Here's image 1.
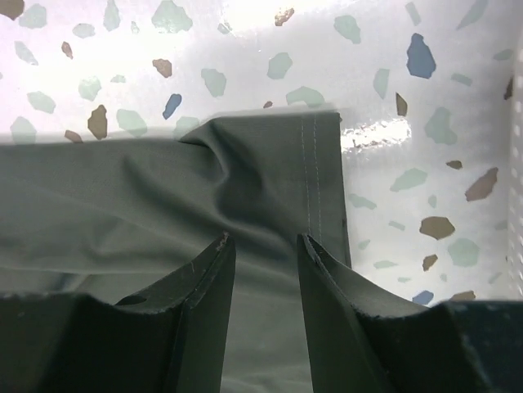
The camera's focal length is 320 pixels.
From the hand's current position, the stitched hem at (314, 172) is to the right.
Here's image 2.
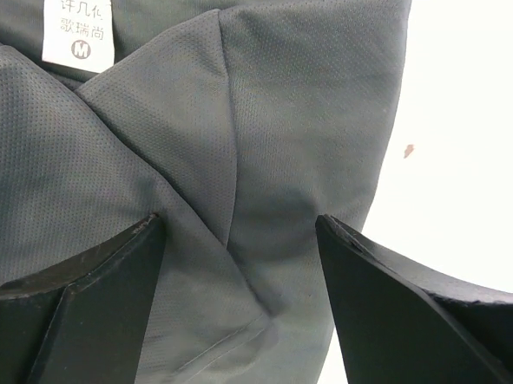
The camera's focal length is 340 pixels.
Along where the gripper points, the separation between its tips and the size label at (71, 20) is 4.1 cm.
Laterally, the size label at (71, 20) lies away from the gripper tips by 6.0 cm to the left.
